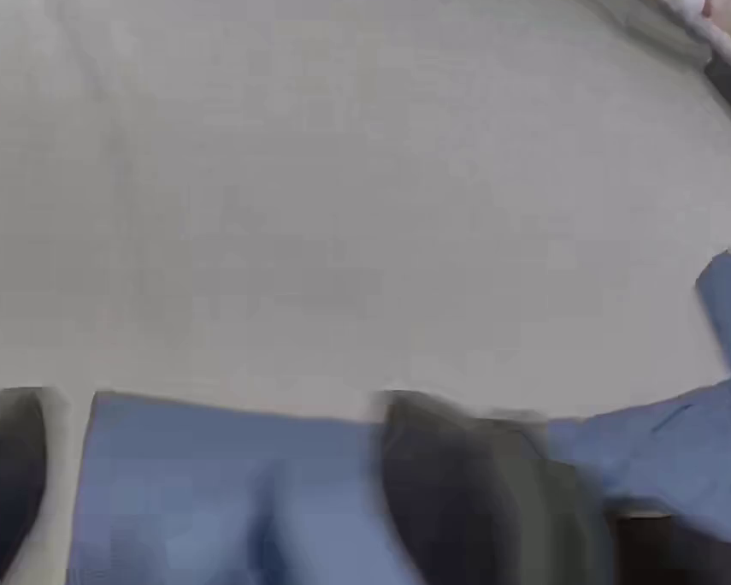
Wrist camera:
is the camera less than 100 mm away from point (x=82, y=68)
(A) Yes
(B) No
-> B
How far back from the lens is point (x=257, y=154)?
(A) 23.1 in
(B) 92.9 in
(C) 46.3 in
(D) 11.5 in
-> D
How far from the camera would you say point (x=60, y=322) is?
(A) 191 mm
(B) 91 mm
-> A
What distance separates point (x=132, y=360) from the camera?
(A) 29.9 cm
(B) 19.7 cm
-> B
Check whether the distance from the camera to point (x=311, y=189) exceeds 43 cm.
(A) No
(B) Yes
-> A
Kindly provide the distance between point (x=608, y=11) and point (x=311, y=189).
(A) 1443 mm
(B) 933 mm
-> B
